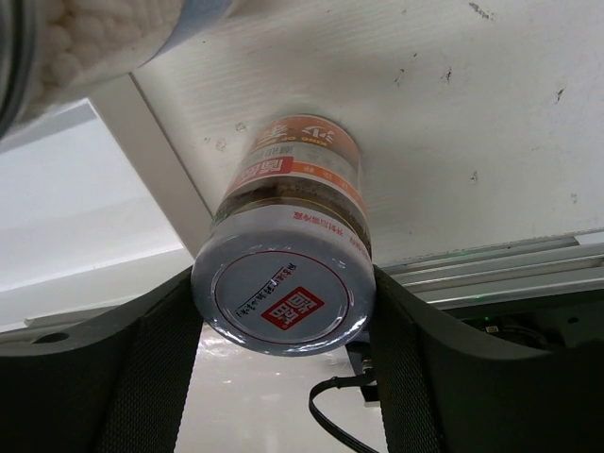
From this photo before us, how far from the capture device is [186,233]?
192mm

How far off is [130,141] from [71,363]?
4.91 inches

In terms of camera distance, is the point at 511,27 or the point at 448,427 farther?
the point at 511,27

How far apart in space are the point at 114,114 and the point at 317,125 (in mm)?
87

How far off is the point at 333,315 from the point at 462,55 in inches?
4.95

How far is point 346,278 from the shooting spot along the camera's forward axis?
11.2cm

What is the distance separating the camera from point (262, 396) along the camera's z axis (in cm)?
33.1

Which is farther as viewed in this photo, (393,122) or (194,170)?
(194,170)

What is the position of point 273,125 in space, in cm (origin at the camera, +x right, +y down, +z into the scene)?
(-1.3, -4.9, 17.1)

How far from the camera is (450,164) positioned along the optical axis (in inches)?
7.46

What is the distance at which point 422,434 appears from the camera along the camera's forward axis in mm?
79

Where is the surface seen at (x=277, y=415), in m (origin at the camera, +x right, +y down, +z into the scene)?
(-0.023, 0.175, 0.351)

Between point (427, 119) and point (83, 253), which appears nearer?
point (427, 119)

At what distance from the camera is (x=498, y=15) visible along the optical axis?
0.149 meters

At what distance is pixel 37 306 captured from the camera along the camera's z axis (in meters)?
0.245

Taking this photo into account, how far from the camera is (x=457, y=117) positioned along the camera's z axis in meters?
0.175

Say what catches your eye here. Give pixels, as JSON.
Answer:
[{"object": "blue-labelled bottle", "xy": [86, 38]}]

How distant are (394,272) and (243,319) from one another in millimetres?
144
